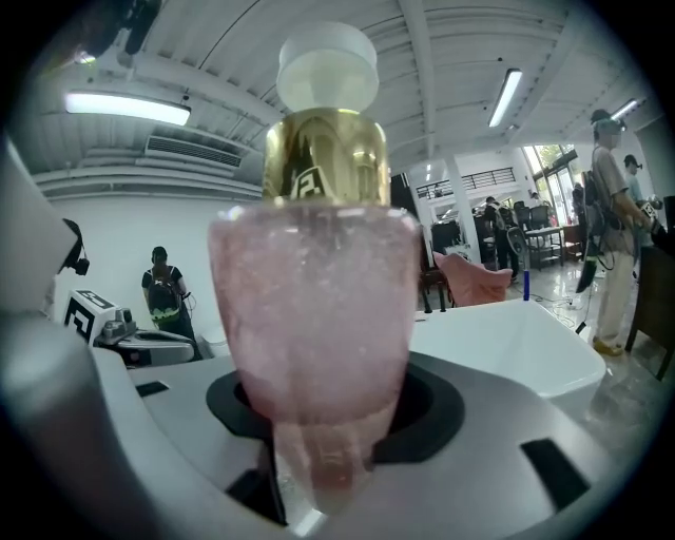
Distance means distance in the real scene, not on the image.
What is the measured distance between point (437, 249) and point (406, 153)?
7.294ft

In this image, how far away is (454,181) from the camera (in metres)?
2.607

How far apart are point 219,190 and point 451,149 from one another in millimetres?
4579

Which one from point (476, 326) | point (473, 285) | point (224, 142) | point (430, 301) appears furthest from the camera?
point (430, 301)

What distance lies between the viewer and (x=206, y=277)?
77.94 inches

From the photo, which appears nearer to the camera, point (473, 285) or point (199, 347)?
point (473, 285)

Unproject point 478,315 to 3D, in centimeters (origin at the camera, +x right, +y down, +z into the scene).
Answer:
(79.9, 28.1, 71.4)

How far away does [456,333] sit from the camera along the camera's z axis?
671mm

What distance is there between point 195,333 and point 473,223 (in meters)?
5.118

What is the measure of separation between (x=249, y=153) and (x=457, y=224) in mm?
4149

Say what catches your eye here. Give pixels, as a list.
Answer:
- bottle (316, 300)

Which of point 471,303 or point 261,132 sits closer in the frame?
point 471,303

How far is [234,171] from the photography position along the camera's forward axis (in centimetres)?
223.6

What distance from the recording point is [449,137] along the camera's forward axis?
7.316 ft

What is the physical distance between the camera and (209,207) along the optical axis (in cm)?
212.6

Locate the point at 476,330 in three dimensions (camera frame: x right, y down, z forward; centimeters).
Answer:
(69.5, 32.3, 62.2)

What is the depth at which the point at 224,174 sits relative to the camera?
1867 millimetres

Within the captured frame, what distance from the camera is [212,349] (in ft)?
4.586
